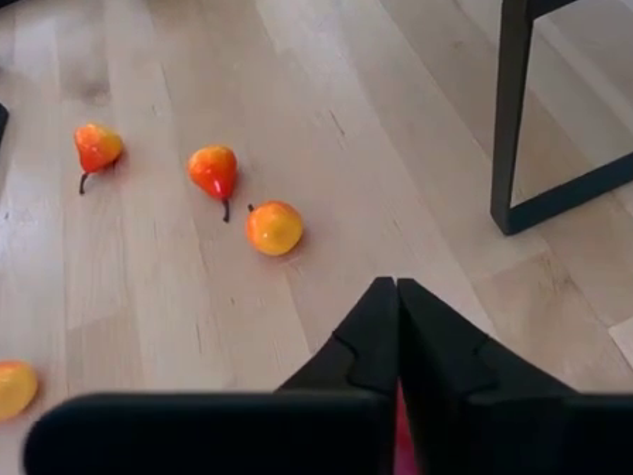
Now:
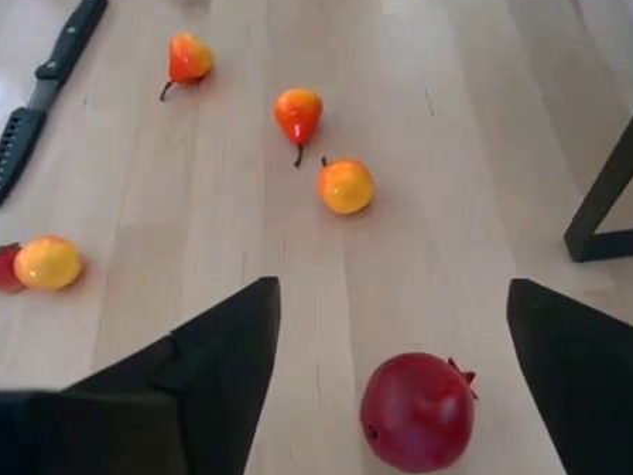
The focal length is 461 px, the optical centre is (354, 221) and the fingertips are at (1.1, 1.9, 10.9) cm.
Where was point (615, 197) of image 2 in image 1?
[512, 170]
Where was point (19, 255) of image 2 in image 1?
out of view
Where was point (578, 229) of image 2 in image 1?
[497, 206]
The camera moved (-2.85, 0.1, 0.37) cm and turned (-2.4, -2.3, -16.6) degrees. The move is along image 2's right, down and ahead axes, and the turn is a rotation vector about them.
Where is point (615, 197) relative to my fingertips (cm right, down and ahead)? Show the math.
Match in image 1: (512, 170)
Lens distortion: small
Without the rotation = (512, 170) rotated by (2.4, 2.3, 16.6) degrees = (544, 201)
Parallax in x = 544 - 615 = -71 px
Pixels from centre = 544 - 354 = 190 px
Depth = (focal length * move right - pixels from centre * move ahead) / parallax = (461 * (-2.85) - 190 * 0.37) / (-71) = (-1313.85 - 70.3) / (-71) = -1384.15 / (-71) = 19.5 cm
Right of the camera = (x - centre x) * depth / focal length = (615 - 354) * 19.5 / 461 = 11.0 cm
Down from the camera = (y - centre y) * depth / focal length = (197 - 221) * 19.5 / 461 = -1.0 cm
Offset = (right, down, depth) - fingertips = (11.0, -1.0, 19.5) - (1.1, 1.9, 10.9) = (9.9, -2.9, 8.6) cm
If I closed now, would that point be between the fingertips? no
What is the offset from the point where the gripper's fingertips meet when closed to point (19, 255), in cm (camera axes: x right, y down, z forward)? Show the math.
Match in image 1: out of view, so can't triangulate
Depth by eye ≈ 25.1 cm
Right of the camera ≈ -18.5 cm
Down from the camera ≈ 1.9 cm
Offset = (right, down, depth) - fingertips = (-18.5, 1.9, 25.1) - (1.1, 1.9, 10.9) = (-19.6, 0.0, 14.2) cm
If I closed now, would that point be between the fingertips? no
